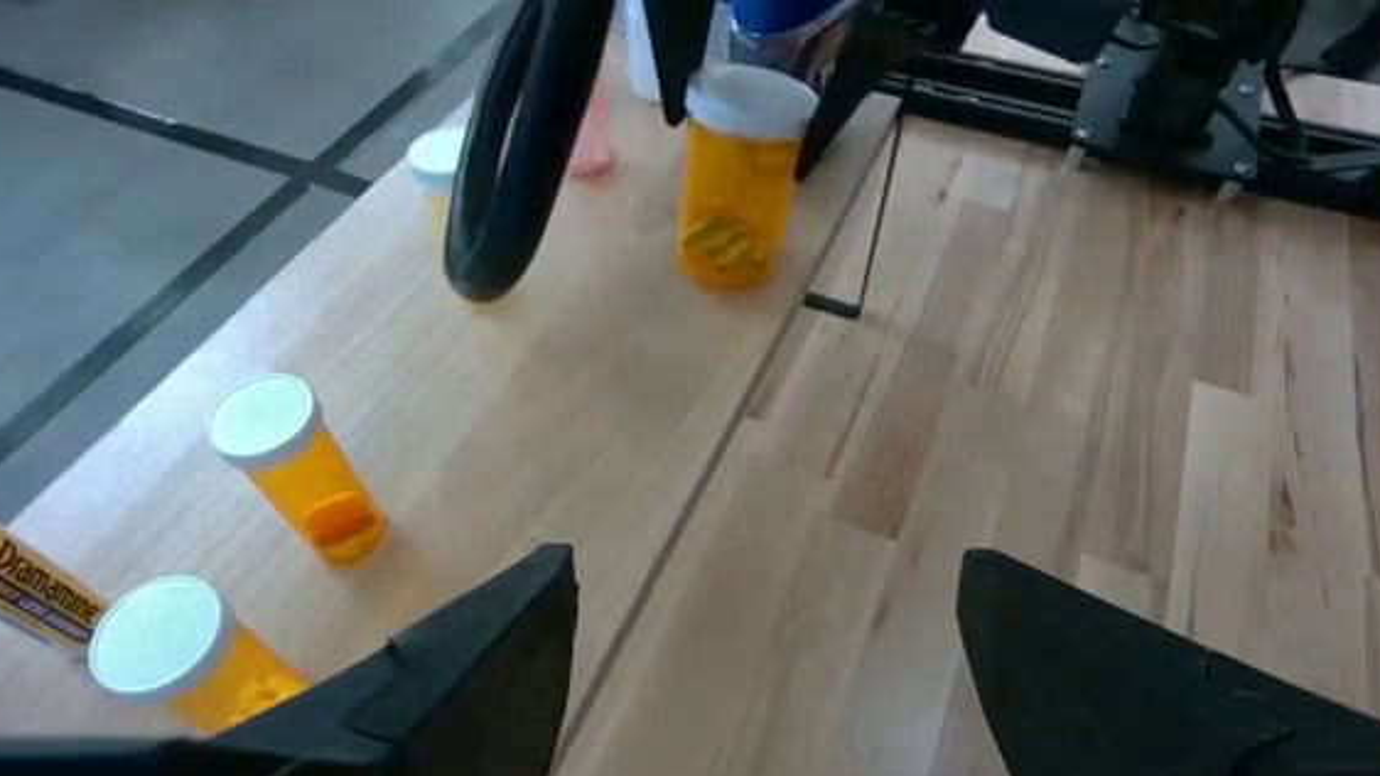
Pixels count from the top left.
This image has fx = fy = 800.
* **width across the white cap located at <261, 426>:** 0.026m
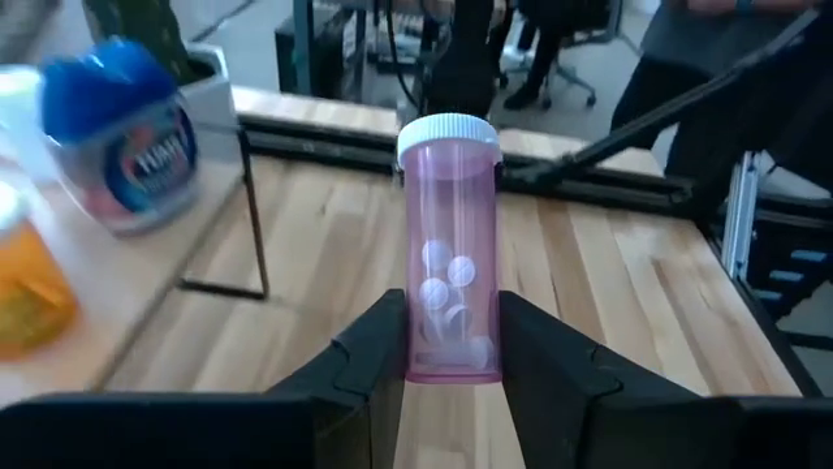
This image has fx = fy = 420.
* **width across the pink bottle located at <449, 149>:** 0.021m
